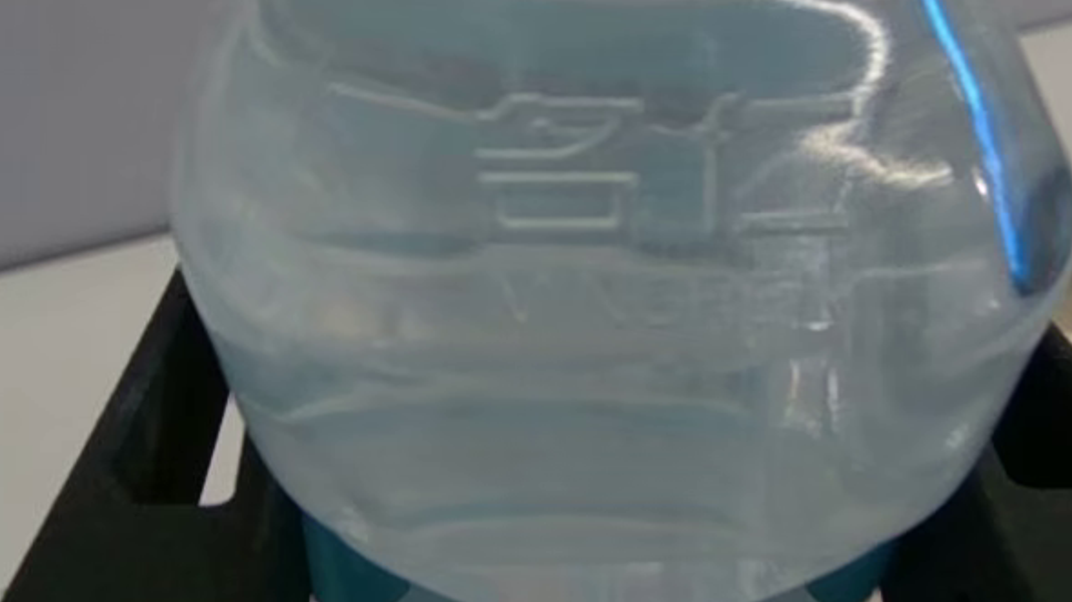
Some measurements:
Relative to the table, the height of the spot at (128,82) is 0.068 m.
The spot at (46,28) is 0.091 m above the table.
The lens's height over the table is 0.280 m.
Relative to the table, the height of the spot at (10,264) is 0.000 m.
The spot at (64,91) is 0.068 m above the table.
